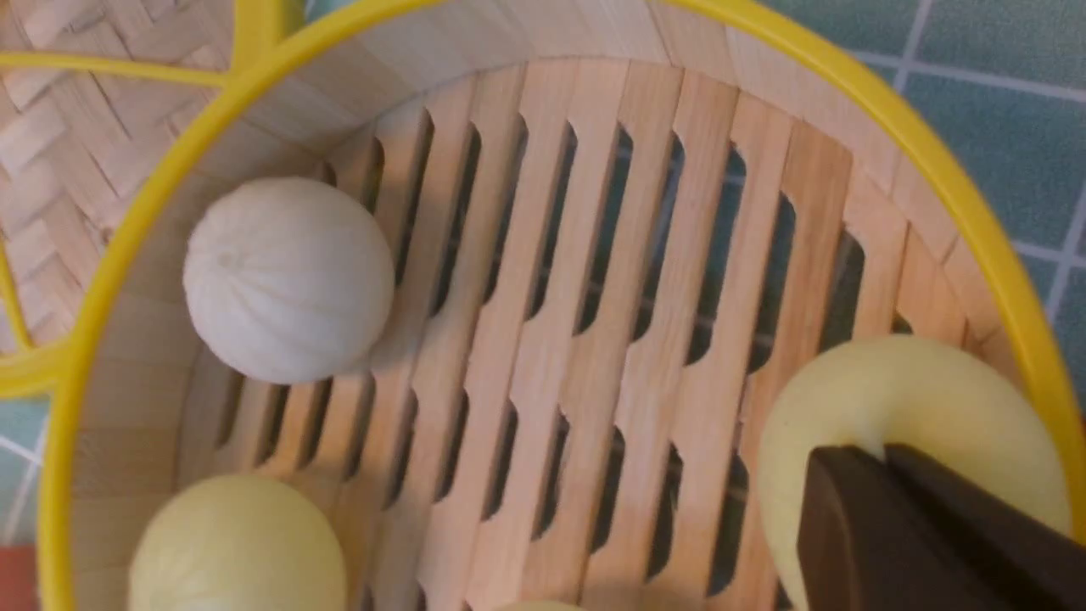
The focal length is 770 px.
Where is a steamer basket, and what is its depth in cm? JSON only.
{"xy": [522, 461], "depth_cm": 19.3}
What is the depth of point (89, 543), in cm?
19.3
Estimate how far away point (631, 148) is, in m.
0.200
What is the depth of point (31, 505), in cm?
28.0
